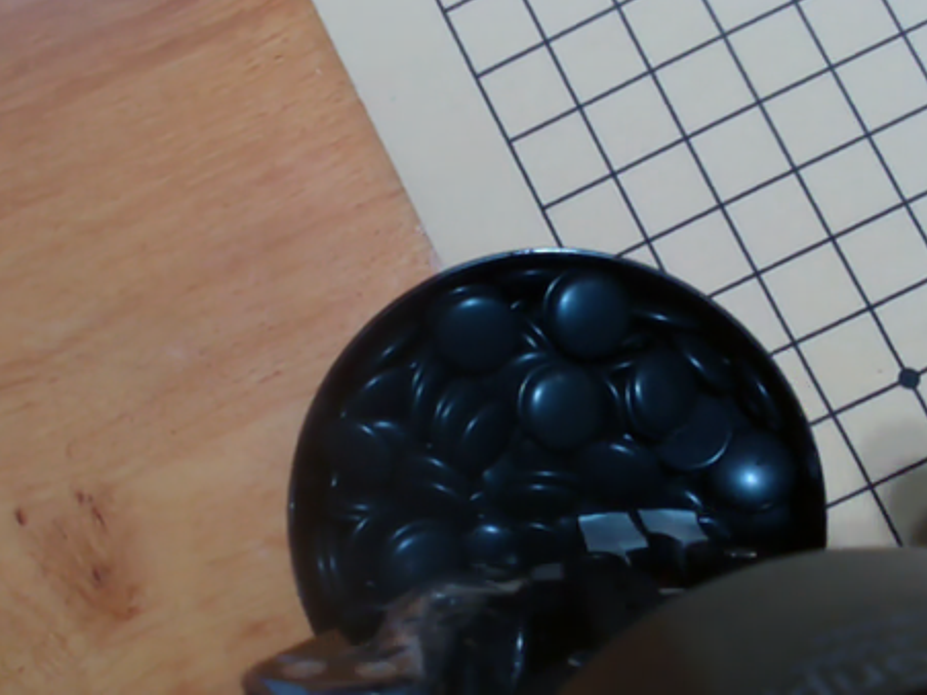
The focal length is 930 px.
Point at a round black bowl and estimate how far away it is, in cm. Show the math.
Location: (435, 421)
Opposite edges: (291, 474), (782, 376)
Span in the image = √((782 - 291)² + (474 - 376)²) = 501 px
Physical span ≈ 12.2 cm
Depth = focal length · physical span / span in the image = 930 · 12.2 / 501 = 22.6 cm
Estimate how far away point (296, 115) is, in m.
0.284
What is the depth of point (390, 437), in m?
0.237
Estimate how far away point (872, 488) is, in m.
0.265
